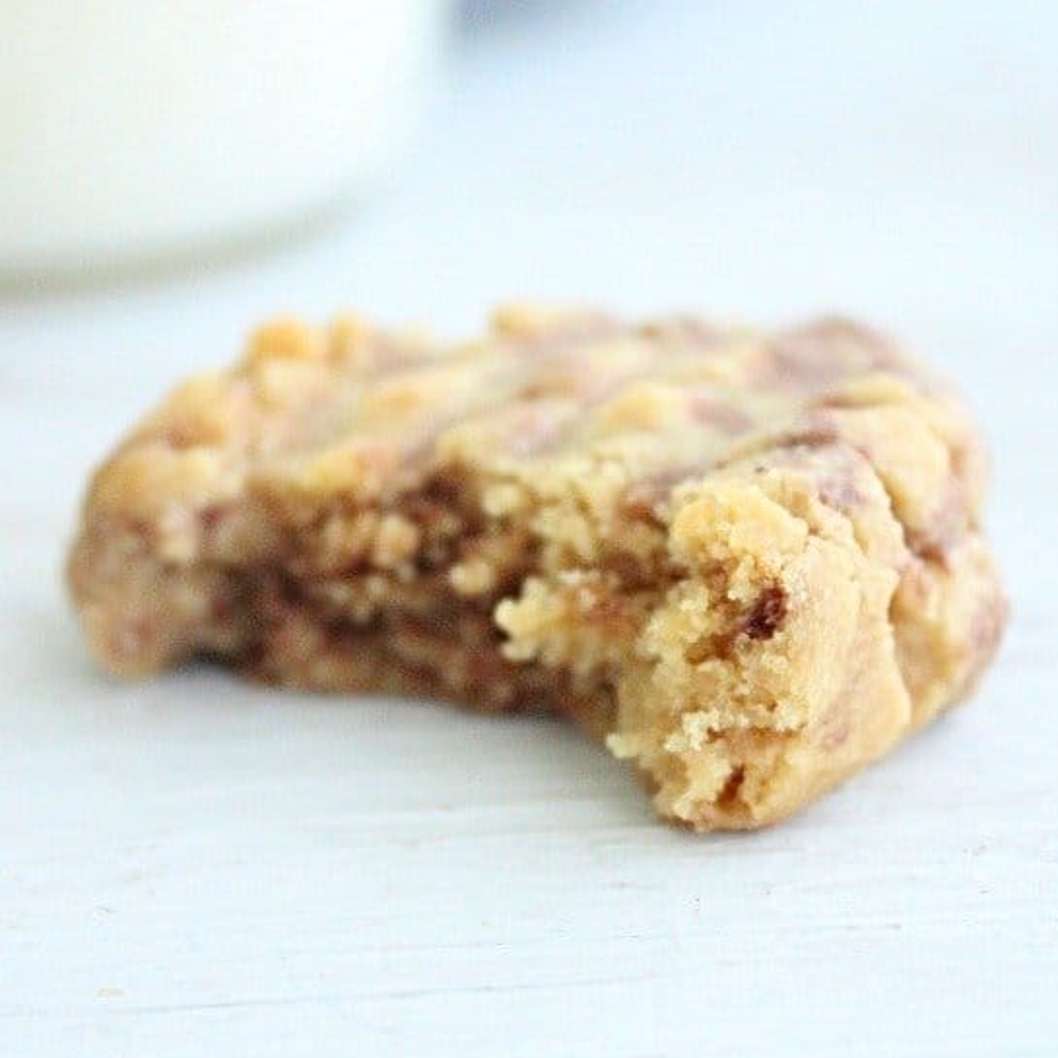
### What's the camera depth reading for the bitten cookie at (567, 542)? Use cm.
About 22.0cm.

